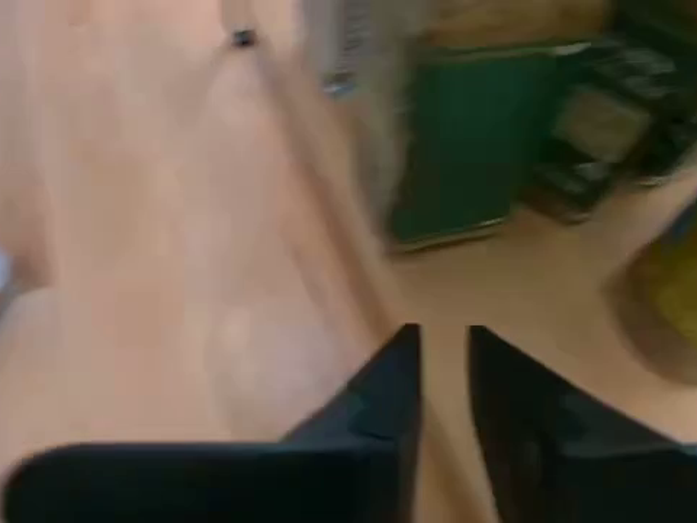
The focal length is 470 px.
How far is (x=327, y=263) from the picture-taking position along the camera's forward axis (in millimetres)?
199

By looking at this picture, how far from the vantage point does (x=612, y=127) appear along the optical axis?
0.394 ft

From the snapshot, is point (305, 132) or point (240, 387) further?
point (305, 132)

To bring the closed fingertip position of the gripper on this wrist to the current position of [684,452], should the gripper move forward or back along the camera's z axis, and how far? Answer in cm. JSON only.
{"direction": "back", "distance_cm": 7.4}

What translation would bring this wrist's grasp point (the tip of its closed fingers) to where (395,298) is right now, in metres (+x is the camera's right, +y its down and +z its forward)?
(-0.009, -0.008, 0.035)

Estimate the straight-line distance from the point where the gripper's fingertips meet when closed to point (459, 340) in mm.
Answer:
29

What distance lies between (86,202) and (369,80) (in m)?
0.15

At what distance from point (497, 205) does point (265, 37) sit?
198mm

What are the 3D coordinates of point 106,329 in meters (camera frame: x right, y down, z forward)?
(-0.087, 0.025, 0.182)

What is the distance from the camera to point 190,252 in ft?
0.66

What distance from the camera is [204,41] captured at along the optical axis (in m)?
0.27

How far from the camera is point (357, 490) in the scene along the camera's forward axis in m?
0.04

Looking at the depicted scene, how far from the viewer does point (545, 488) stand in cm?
5.9

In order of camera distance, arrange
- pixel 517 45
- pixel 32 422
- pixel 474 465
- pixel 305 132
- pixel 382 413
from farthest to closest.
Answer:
pixel 305 132
pixel 32 422
pixel 474 465
pixel 517 45
pixel 382 413

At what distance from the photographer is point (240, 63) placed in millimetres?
263

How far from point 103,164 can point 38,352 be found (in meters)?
0.09

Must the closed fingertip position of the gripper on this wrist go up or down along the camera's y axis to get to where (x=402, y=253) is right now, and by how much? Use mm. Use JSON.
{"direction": "up", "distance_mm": 22}

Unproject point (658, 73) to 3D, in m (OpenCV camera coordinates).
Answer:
(0.075, -0.046, 0.106)

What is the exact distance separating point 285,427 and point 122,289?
8.4 centimetres

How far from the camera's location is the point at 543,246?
0.499 feet

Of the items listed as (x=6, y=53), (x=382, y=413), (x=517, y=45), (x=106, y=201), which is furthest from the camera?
(x=6, y=53)

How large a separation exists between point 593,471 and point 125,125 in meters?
0.24

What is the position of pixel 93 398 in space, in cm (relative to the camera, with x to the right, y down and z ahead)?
(-8.5, 4.6, 16.9)

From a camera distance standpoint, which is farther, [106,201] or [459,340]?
[106,201]

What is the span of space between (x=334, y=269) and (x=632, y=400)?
0.12 metres

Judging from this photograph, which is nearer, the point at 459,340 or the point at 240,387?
the point at 459,340

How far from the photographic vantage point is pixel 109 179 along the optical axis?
21.9 cm
